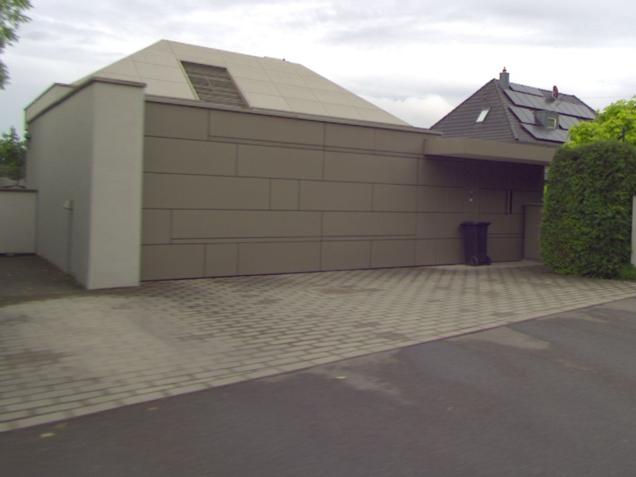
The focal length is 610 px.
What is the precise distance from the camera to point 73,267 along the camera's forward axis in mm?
9958

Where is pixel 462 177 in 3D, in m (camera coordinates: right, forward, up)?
(3.11, 12.73, 1.25)

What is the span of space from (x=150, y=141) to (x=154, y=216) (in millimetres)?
1108

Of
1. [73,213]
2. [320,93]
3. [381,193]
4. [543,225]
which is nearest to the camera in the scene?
[73,213]

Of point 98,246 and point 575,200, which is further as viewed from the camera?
point 575,200

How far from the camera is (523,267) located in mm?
11605

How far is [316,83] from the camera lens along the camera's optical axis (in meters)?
30.9

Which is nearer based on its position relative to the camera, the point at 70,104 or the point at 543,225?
the point at 70,104

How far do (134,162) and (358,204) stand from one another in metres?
4.20

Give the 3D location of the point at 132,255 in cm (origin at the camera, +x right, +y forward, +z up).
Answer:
(-260, 908, -22)

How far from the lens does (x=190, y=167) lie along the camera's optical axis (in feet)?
32.2

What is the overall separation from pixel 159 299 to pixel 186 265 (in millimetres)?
2054

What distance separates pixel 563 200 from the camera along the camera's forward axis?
1067 centimetres

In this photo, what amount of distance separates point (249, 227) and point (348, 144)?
2402 millimetres

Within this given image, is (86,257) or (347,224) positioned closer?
(86,257)

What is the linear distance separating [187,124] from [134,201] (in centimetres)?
152

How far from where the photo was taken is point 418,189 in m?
12.2

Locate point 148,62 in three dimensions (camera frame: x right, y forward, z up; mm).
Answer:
(-7159, 26547, 7260)

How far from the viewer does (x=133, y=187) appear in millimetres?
8991

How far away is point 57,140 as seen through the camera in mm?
11466

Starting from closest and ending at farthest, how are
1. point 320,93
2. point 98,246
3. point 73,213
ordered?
point 98,246, point 73,213, point 320,93

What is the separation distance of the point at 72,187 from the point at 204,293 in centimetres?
338

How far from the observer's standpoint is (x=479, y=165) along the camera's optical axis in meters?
13.0
